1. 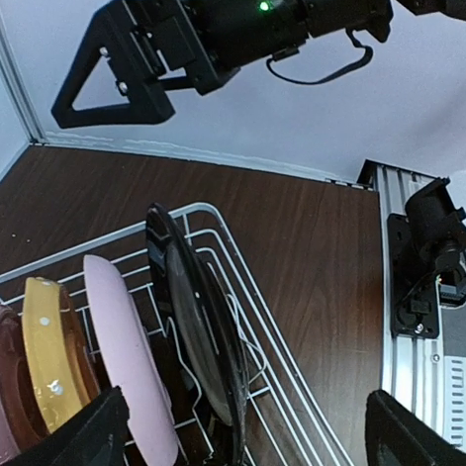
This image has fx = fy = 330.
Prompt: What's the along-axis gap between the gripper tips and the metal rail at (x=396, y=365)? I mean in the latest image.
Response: 20.3 centimeters

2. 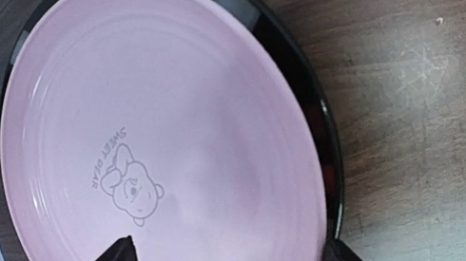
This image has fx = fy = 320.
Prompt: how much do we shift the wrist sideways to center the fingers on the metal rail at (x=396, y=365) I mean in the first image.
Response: right: 18.6 centimeters

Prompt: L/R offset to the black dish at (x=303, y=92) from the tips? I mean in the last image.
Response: right: 2.6 centimeters

